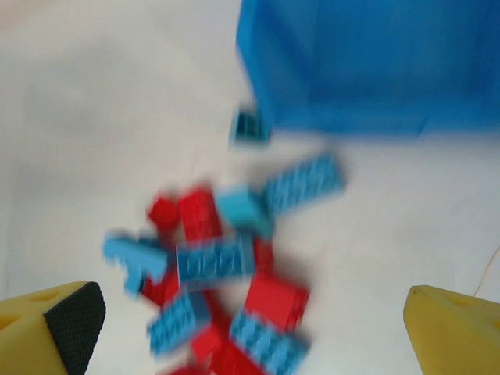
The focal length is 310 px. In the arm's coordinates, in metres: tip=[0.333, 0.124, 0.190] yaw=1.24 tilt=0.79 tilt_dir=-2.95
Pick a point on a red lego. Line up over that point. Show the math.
Red lego: pixel (276, 300)
Going straight down, the gripper lands at: (349, 267)
Error right in the picture ≈ -0.050 m
Error up in the picture ≈ -0.026 m
Picture right, in the arm's axes = (cos(yaw), sin(yaw)) = (cos(1.24), sin(1.24)) = (0.325, 0.946)
Picture up, in the arm's axes = (-sin(yaw), cos(yaw)) = (-0.946, 0.325)
Move = error right × picture right + error up × picture up = -0.050 × (0.325, 0.946) + (-0.026) × (-0.946, 0.325) = (0.008, -0.056) m
Goal = tip + move = (0.333, 0.124) + (0.008, -0.056) = (0.341, 0.068) m
Length of the move = √(0.008² + (-0.056)²) = 0.057 m
Already lined up (within 0.02 m)? 0.057 ≥ 0.02, so no
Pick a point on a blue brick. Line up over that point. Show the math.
Blue brick: pixel (313, 179)
Going straight down, the gripper lands at: (349, 267)
Error right in the picture ≈ -0.021 m
Error up in the picture ≈ 0.071 m
Picture right, in the arm's axes = (cos(yaw), sin(yaw)) = (cos(1.24), sin(1.24)) = (0.325, 0.946)
Picture up, in the arm's axes = (-sin(yaw), cos(yaw)) = (-0.946, 0.325)
Move = error right × picture right + error up × picture up = -0.021 × (0.325, 0.946) + 0.071 × (-0.946, 0.325) = (-0.074, 0.003) m
Goal = tip + move = (0.333, 0.124) + (-0.074, 0.003) = (0.259, 0.127) m
Length of the move = √((-0.074)² + 0.003²) = 0.074 m
Already lined up (within 0.02 m)? 0.074 ≥ 0.02, so no
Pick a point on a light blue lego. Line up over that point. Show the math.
Light blue lego: pixel (186, 316)
Going straight down, the gripper lands at: (349, 267)
Error right in the picture ≈ -0.126 m
Error up in the picture ≈ -0.042 m
Picture right, in the arm's axes = (cos(yaw), sin(yaw)) = (cos(1.24), sin(1.24)) = (0.325, 0.946)
Picture up, in the arm's axes = (-sin(yaw), cos(yaw)) = (-0.946, 0.325)
Move = error right × picture right + error up × picture up = -0.126 × (0.325, 0.946) + (-0.042) × (-0.946, 0.325) = (-0.001, -0.133) m
Goal = tip + move = (0.333, 0.124) + (-0.001, -0.133) = (0.332, -0.009) m
Length of the move = √((-0.001)² + (-0.133)²) = 0.133 m
Already lined up (within 0.02 m)? 0.133 ≥ 0.02, so no
